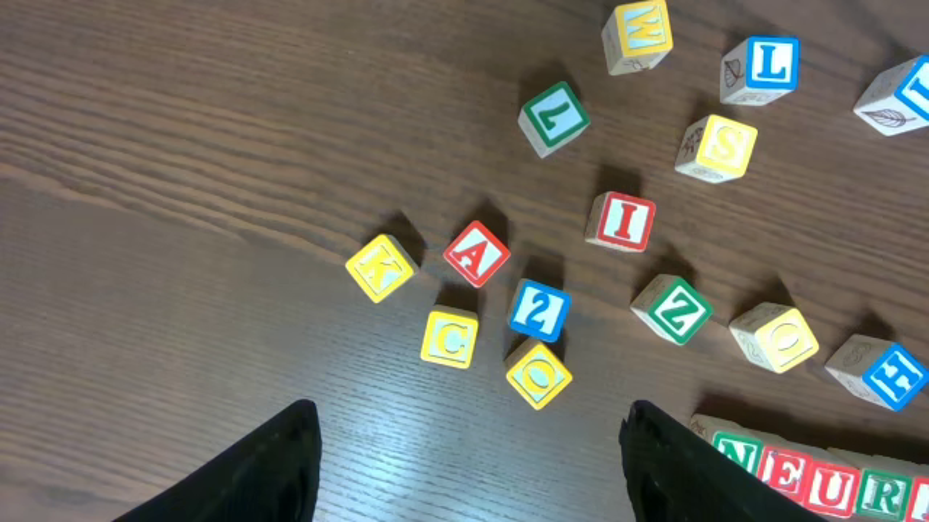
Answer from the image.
How far sideways, vertically and forward or back is the green-faced cube at pixel (553, 115) from the tool tip?
1) left 5.0 centimeters, down 2.8 centimeters, forward 21.3 centimeters
2) left 5.0 centimeters, up 2.8 centimeters, forward 21.3 centimeters
3) right 5.0 centimeters, up 2.8 centimeters, forward 21.3 centimeters
4) right 5.0 centimeters, down 2.8 centimeters, forward 21.3 centimeters

3)

how far forward along the approach axis is the blue-framed block at pixel (530, 326) relative to the finger tips
1) 9.8 centimeters
2) 16.1 centimeters

2)

how much do we shift the wrist sideways to center the fingers on the blue-framed block at pixel (530, 326)
1) left 3.7 centimeters
2) right 3.7 centimeters

2)

remaining TCP advance to the yellow block at pixel (382, 267)?
1) 17.6 centimeters
2) 8.0 centimeters

1)

Operator check: the yellow block at pixel (382, 267) left or right of TCP?
1) left
2) right

1)

